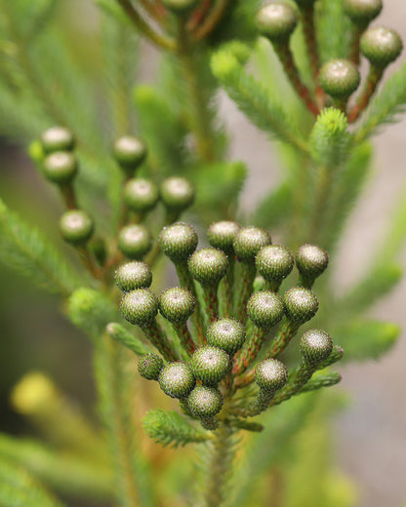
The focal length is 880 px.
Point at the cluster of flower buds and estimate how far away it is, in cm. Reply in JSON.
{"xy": [228, 321], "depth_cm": 22.1}
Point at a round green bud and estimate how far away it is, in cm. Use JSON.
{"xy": [339, 78], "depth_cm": 24.7}
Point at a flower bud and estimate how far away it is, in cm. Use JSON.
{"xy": [140, 307], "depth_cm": 22.4}
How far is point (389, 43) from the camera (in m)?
0.248
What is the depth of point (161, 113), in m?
0.316
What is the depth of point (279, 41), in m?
0.257
